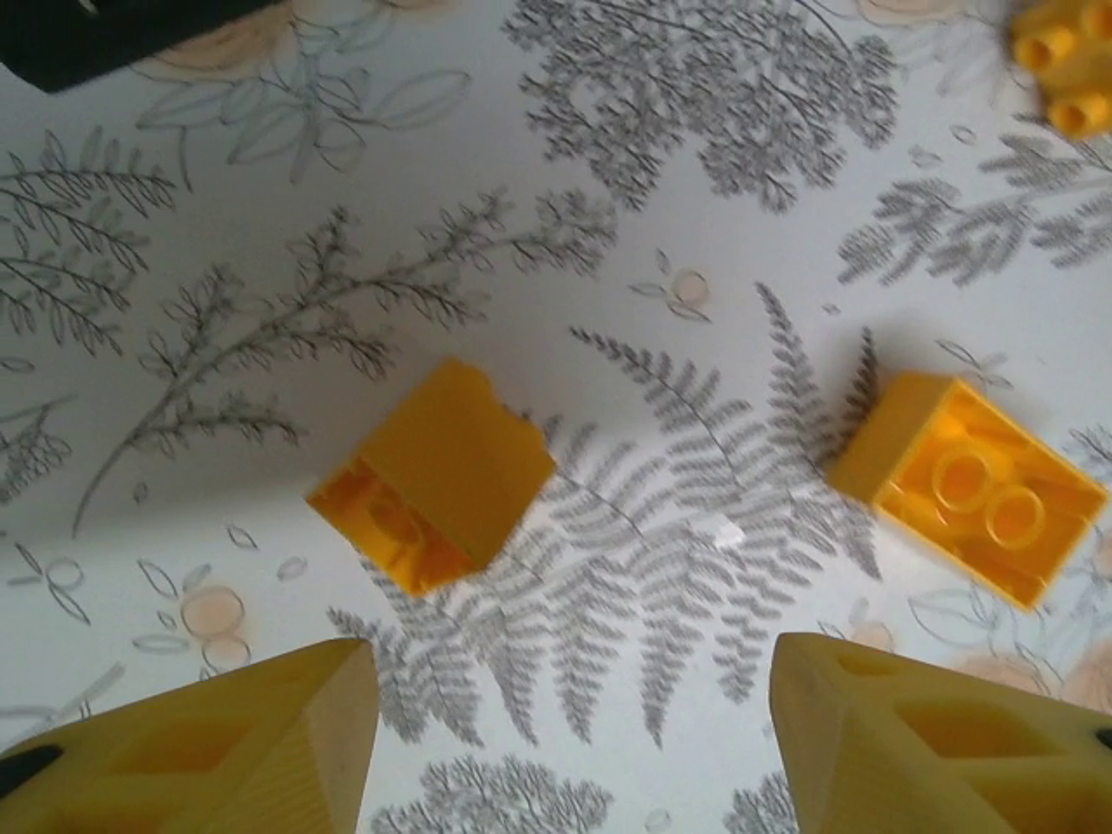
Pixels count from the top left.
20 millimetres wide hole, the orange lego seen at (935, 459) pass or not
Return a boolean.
False
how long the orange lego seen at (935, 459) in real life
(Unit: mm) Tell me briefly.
About 51 millimetres.
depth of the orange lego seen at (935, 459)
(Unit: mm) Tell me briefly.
141 millimetres.
